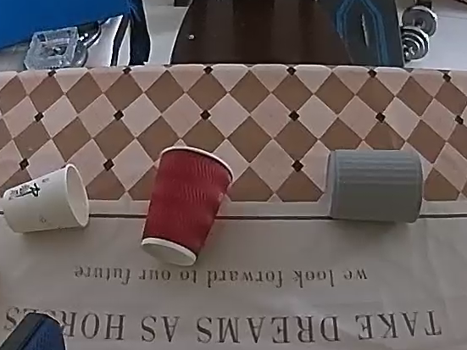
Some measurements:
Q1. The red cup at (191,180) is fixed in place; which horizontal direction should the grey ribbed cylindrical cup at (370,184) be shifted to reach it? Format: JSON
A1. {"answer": "left"}

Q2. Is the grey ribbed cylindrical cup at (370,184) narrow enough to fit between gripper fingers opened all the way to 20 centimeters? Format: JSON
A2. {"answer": true}

